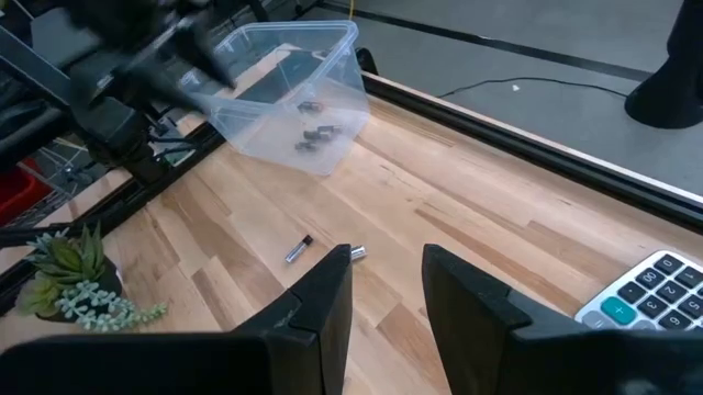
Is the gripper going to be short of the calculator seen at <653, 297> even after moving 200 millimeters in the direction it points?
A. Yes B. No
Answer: B
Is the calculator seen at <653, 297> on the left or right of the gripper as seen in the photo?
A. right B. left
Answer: A
